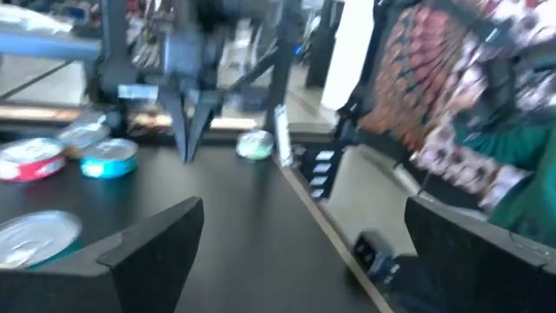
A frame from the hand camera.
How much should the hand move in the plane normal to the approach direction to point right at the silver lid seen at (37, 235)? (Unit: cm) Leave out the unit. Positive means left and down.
+28.4, +13.2

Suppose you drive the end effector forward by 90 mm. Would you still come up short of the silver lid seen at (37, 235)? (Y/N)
Y.

